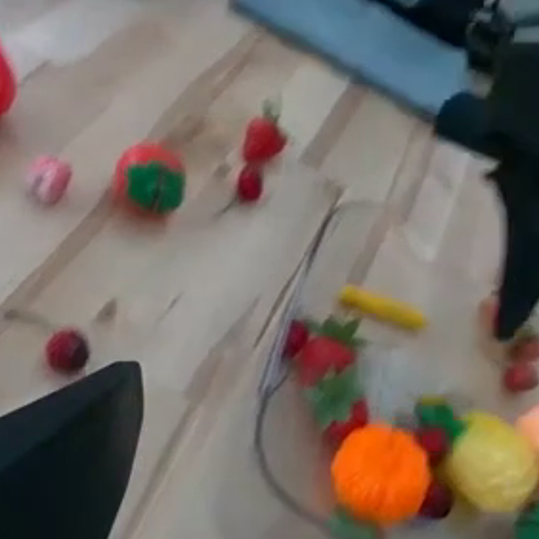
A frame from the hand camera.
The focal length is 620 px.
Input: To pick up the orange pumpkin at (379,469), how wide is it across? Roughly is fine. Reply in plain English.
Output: A gripper closing on the orange pumpkin at (379,469) needs an opening of about 5 cm.
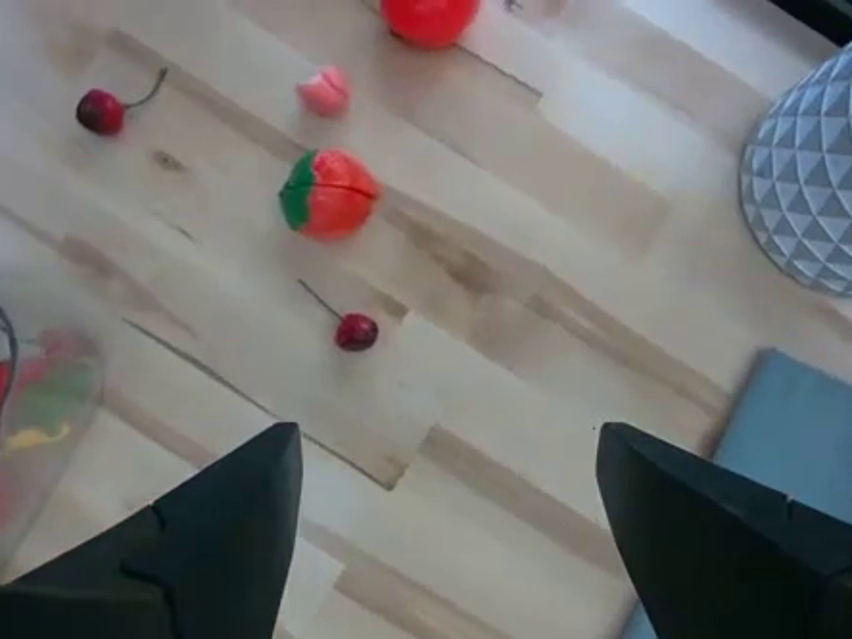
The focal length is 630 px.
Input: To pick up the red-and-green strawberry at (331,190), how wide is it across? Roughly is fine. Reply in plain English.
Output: A gripper closing on the red-and-green strawberry at (331,190) needs an opening of about 4 cm.
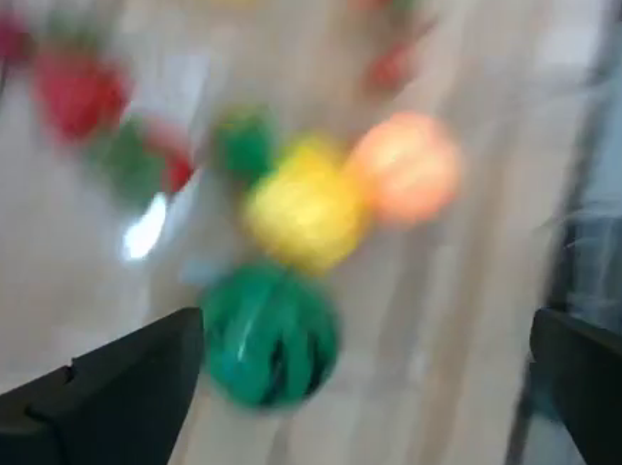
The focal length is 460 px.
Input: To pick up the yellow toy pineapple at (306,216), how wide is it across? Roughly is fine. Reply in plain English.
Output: A gripper closing on the yellow toy pineapple at (306,216) needs an opening of about 5 cm.
